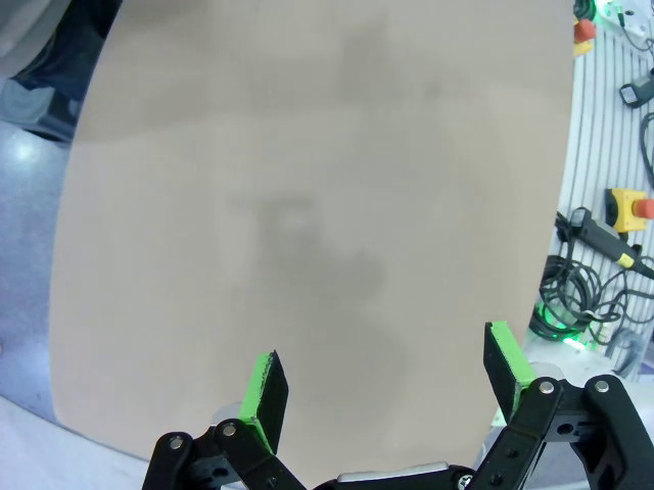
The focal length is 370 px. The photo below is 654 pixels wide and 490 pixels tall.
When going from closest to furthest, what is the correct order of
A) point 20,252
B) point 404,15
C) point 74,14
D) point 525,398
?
1. point 525,398
2. point 404,15
3. point 74,14
4. point 20,252

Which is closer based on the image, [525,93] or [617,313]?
[525,93]

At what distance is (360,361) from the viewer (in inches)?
16.26

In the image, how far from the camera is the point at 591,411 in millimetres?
78

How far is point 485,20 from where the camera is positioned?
379 mm

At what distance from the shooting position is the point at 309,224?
389 millimetres

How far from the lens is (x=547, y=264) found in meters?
0.568

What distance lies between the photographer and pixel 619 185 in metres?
0.564

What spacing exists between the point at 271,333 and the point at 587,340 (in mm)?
509

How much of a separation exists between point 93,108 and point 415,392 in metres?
0.517

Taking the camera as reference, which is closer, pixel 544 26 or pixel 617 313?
pixel 544 26

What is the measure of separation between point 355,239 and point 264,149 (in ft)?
0.446

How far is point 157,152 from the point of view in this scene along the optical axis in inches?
14.39

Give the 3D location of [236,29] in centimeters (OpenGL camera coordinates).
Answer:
(-10.5, 24.9, -35.5)

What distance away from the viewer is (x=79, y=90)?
59.0 cm

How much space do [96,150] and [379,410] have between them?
458 mm

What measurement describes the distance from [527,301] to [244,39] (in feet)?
1.521

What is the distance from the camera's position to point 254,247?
387 millimetres

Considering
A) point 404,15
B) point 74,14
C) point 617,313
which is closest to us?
point 404,15

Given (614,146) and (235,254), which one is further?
(614,146)

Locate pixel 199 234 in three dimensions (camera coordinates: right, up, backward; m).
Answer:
(-0.139, 0.018, -0.380)

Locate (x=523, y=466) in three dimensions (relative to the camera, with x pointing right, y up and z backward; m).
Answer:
(0.043, -0.047, -0.064)

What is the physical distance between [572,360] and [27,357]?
2022 mm
